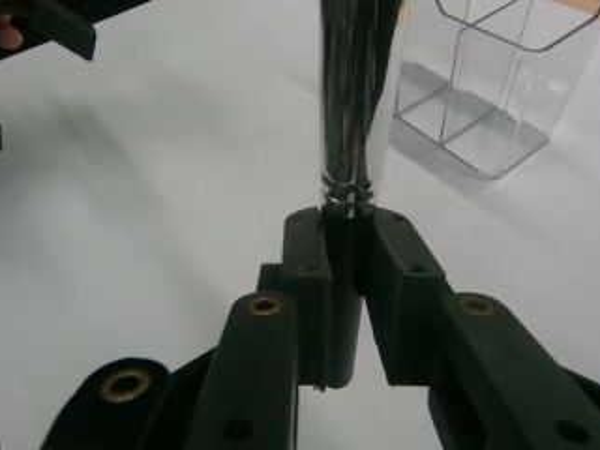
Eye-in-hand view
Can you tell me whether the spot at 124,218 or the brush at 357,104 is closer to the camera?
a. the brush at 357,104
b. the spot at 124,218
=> a. the brush at 357,104
